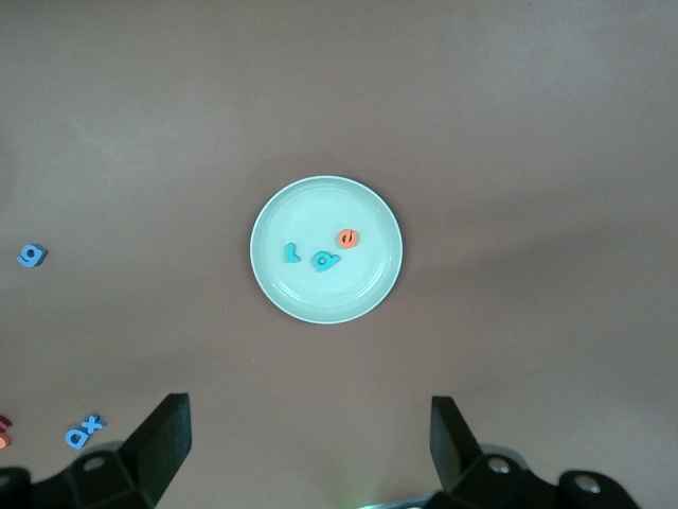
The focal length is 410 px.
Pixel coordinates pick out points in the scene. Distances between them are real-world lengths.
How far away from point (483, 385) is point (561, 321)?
5.82 inches

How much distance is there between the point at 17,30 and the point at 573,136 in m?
0.702

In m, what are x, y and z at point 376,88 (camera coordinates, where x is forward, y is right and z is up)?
(0.514, 0.044, 0.211)

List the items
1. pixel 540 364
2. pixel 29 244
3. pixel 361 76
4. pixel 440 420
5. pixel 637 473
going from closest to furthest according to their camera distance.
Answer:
pixel 440 420
pixel 361 76
pixel 29 244
pixel 540 364
pixel 637 473

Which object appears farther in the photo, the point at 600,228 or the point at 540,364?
the point at 540,364

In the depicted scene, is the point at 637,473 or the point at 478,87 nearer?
the point at 478,87

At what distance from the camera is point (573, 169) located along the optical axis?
54.3cm

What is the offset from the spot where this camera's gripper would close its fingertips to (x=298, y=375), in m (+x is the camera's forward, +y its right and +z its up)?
(0.441, -0.053, -0.117)

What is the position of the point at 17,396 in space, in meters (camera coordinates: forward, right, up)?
(0.599, -0.478, -0.206)

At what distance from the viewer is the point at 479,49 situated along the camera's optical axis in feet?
1.659

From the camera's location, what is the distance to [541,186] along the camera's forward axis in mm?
548

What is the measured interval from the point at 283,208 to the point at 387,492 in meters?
0.484

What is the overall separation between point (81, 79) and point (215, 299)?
12.73 inches

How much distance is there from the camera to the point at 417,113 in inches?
20.56

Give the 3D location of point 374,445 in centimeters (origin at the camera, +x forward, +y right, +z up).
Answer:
(63.7, 5.1, -29.5)

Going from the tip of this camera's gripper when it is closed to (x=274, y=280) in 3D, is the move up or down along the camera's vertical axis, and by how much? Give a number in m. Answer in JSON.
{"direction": "up", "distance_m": 0.027}

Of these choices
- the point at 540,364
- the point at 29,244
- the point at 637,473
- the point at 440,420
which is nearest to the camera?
the point at 440,420

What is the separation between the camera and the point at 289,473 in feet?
2.114

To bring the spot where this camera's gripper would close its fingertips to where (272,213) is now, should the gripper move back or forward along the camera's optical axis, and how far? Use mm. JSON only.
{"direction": "forward", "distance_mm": 371}

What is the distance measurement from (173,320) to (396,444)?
38.7 centimetres

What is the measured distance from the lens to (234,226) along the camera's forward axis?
55.0 cm

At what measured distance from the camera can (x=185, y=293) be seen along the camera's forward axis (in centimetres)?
57.0

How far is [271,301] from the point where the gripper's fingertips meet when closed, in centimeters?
40.0

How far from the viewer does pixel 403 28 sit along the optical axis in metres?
0.498

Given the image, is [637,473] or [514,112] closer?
[514,112]

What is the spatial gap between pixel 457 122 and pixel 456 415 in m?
0.466

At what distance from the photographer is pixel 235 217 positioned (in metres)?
0.547
